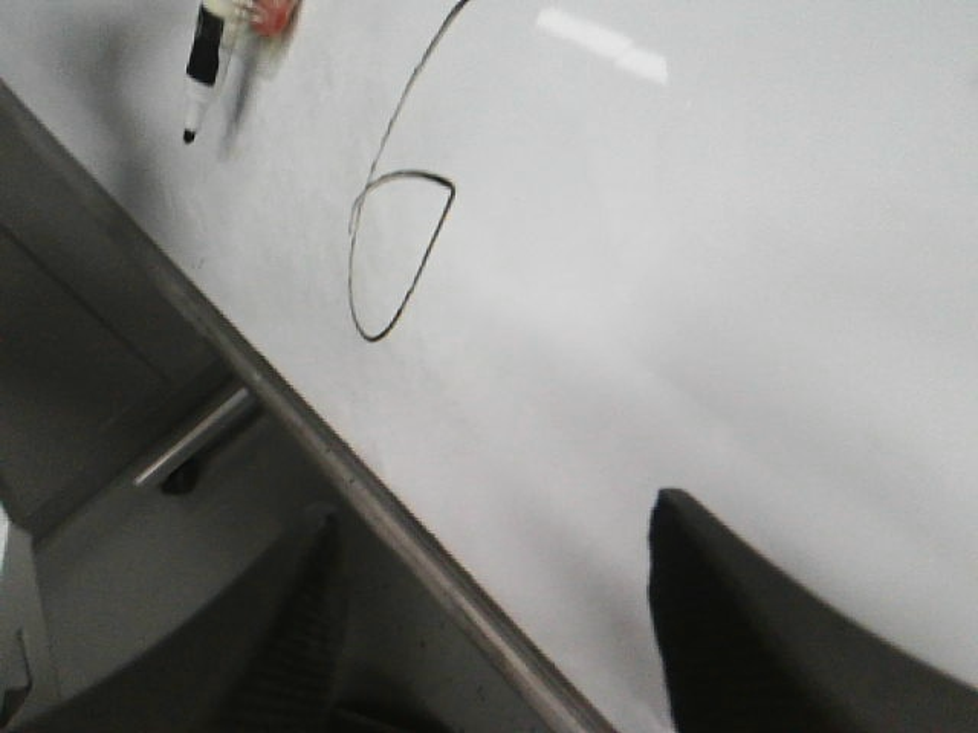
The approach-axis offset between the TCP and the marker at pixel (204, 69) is twenty-six centimetres.
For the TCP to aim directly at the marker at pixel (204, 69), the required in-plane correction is twelve centimetres left and seven centimetres up.
